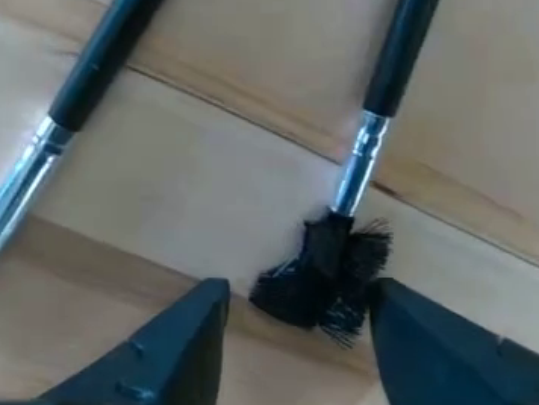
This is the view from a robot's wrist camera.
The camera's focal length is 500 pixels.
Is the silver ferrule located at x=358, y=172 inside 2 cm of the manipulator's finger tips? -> No.
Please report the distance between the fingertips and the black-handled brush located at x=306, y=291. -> About 1.3 cm.
